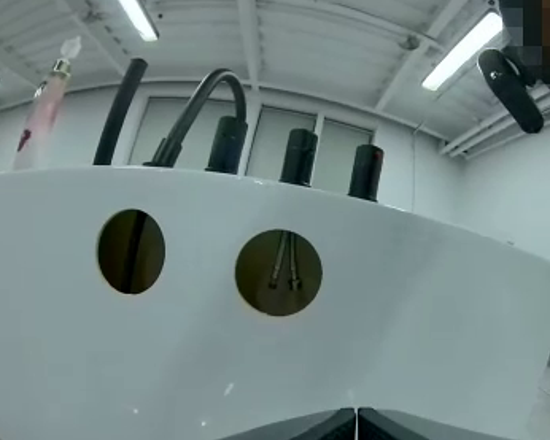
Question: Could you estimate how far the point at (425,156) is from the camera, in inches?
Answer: 130 inches

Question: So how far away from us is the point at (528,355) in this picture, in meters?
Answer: 0.24 meters

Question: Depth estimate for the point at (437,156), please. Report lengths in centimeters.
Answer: 328 centimeters

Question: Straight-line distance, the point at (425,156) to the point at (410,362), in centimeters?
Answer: 387 centimeters

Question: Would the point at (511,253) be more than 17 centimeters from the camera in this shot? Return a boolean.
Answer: True

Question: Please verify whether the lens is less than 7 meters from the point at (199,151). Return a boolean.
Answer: True

